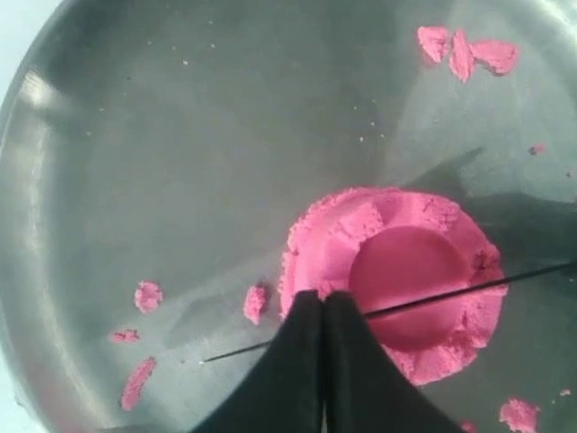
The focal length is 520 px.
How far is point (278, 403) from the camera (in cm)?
7.3
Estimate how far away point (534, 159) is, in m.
0.220
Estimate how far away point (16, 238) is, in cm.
17.1
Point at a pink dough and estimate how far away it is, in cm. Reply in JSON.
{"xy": [517, 414], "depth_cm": 19.6}
